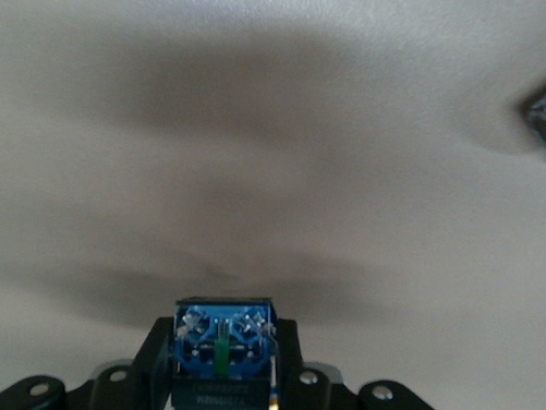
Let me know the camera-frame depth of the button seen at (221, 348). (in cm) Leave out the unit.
14.0
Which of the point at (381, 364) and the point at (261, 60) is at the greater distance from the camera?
point at (381, 364)
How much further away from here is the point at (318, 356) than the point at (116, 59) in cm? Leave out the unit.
4.9
